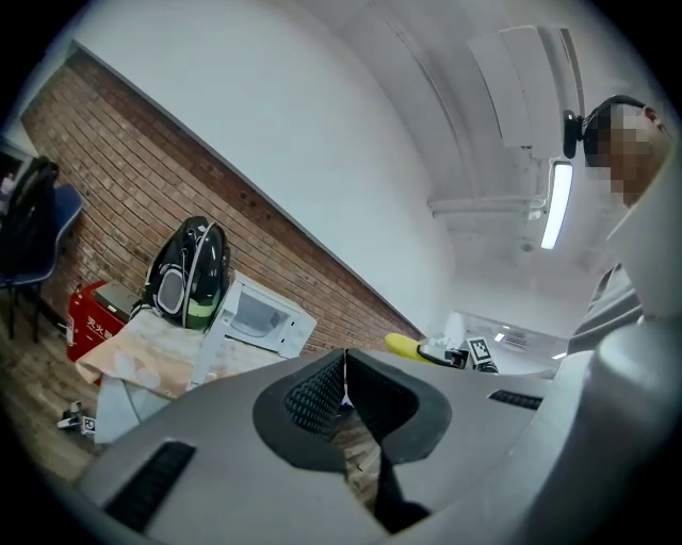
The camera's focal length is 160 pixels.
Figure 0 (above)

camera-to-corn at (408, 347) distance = 12.5 inches
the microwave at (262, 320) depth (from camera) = 31.9 inches
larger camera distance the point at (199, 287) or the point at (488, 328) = the point at (488, 328)
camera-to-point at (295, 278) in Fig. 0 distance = 40.9 inches
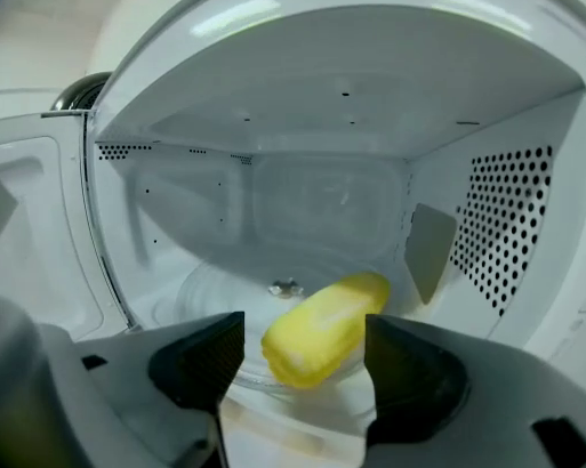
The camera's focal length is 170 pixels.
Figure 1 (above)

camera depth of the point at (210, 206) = 10.7 inches
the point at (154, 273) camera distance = 7.2 inches
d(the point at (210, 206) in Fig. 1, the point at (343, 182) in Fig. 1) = 8.6 inches
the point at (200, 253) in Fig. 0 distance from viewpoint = 16.8 inches
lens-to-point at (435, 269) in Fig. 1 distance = 3.8 inches
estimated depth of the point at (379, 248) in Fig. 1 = 10.0 inches
